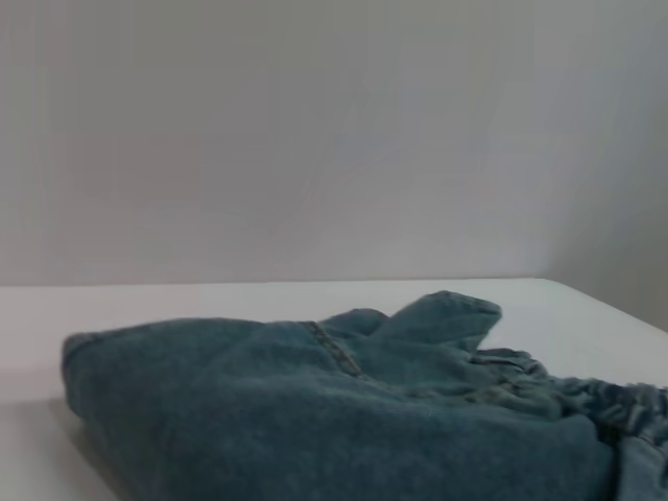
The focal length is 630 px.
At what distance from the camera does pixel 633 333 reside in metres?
0.555

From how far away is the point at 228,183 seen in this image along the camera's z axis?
41.0cm

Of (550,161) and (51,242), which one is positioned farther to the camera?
(550,161)

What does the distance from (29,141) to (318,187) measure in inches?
7.96

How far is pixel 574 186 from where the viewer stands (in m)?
0.643

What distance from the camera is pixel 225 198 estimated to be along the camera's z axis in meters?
0.412

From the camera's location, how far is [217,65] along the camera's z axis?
0.387 metres

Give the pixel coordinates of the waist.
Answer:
(621,408)

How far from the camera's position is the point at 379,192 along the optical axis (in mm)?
505

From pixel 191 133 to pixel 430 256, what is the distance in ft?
0.855

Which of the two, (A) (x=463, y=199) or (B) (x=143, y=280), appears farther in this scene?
(A) (x=463, y=199)

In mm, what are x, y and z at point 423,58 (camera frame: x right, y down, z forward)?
(73, -147, 481)

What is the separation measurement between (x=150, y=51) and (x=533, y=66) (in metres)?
0.338

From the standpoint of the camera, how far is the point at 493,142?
21.85 inches

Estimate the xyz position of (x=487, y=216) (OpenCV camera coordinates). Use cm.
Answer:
(14.8, -3.4, 58.6)

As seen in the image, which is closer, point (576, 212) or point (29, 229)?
point (29, 229)

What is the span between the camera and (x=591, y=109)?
1.997 ft

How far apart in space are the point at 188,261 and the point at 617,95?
0.458 meters

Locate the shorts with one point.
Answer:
(314, 408)
